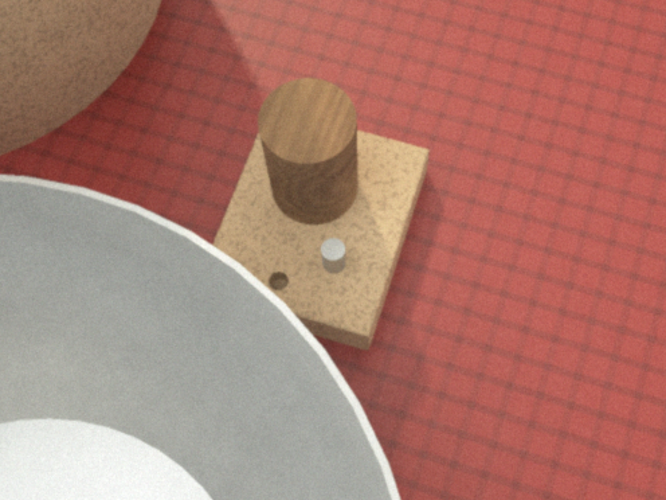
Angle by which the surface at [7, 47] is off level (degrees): 82°
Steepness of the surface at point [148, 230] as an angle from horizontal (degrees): 88°
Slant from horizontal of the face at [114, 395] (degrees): 40°
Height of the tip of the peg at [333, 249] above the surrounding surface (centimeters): 1.1 centimetres
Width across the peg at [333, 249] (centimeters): 0.7 centimetres
